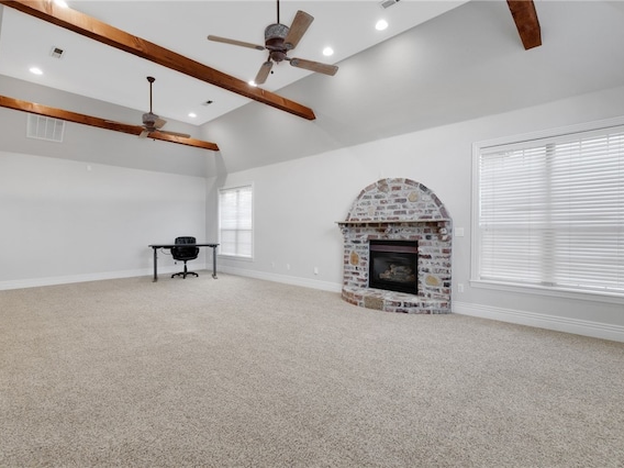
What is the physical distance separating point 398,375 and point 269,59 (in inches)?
125

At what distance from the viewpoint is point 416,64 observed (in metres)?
3.94

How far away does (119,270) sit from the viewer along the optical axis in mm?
7224

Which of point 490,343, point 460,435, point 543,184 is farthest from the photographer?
point 543,184

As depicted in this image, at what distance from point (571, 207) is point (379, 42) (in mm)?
3091

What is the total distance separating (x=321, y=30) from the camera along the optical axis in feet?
12.5

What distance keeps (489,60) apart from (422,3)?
1002 millimetres

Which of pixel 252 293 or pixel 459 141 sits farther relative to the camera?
pixel 252 293

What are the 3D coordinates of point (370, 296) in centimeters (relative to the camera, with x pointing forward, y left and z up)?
(463, -87, -93)

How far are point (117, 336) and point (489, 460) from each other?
3471 mm

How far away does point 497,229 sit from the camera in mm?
4169

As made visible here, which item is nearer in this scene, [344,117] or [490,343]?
[490,343]

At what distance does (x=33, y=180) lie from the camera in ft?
19.9

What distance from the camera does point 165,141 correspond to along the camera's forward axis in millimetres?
6849

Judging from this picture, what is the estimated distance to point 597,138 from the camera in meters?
3.47

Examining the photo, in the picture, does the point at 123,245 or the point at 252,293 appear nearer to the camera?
the point at 252,293

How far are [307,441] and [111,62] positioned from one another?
18.0ft

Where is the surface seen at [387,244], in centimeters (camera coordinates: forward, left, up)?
(508, -123, -17)

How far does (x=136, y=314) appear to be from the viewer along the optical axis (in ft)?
13.7

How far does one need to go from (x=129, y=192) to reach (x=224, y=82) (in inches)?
182

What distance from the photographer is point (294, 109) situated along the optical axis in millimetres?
5155

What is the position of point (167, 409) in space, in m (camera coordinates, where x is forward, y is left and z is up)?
(1.98, 0.94, -1.13)

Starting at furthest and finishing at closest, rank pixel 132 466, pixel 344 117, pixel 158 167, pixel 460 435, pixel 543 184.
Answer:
pixel 158 167
pixel 344 117
pixel 543 184
pixel 460 435
pixel 132 466
